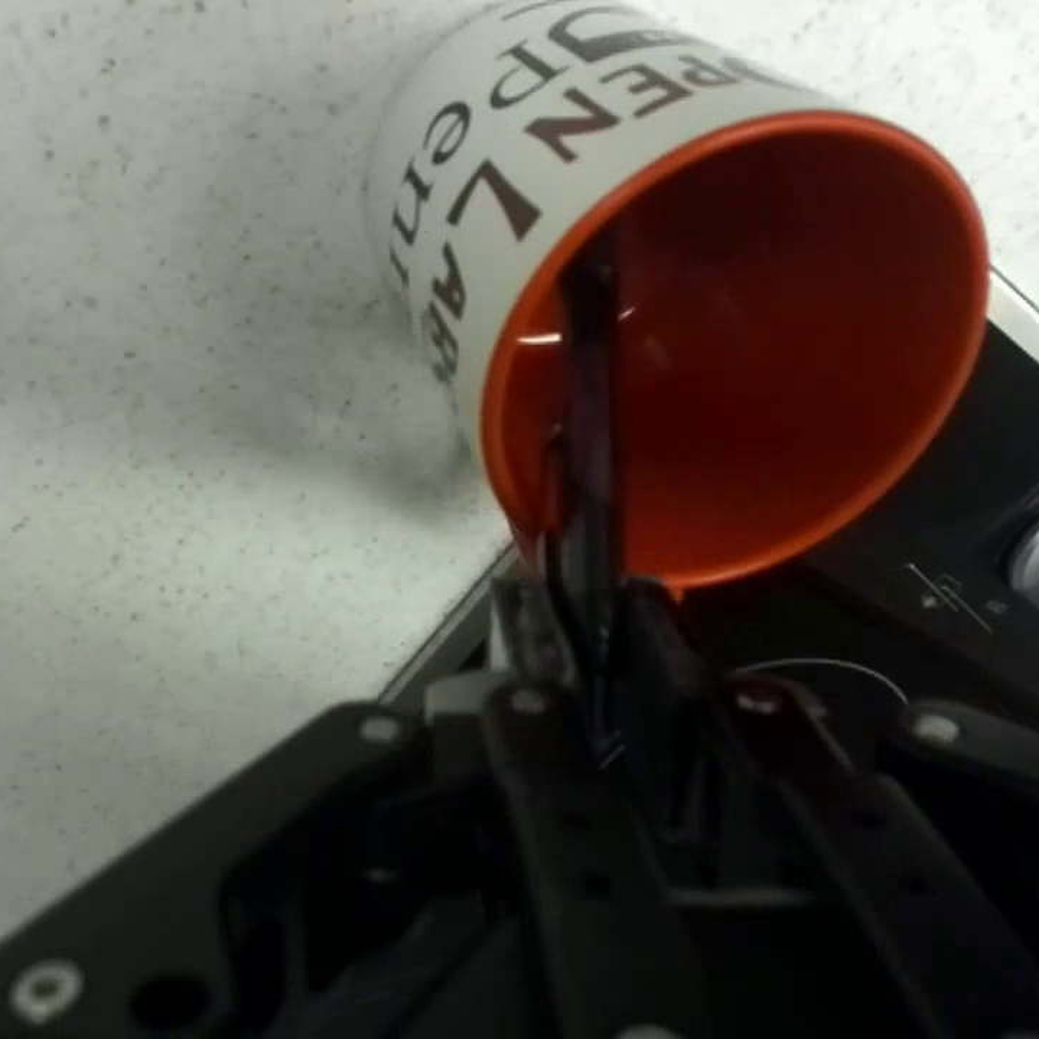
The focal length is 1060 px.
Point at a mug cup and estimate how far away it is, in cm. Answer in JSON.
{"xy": [580, 127], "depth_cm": 15.8}
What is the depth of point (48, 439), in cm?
25.5
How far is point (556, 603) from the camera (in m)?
0.17
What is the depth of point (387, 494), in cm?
28.4
